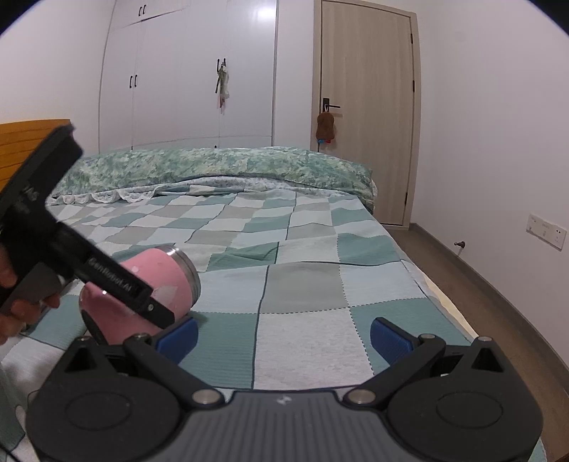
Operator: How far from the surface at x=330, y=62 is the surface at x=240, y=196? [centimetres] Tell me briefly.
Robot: Around 169.4 centimeters, point to point.
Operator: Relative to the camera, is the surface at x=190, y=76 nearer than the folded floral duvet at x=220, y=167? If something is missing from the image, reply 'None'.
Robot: No
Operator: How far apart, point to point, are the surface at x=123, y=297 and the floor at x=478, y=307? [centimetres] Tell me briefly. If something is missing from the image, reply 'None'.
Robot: That's roughly 150.8 centimeters.
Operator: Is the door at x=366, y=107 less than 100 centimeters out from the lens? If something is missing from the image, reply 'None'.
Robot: No
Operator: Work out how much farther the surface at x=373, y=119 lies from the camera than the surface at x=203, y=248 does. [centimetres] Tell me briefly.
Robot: Depth difference is 144.1 centimeters.
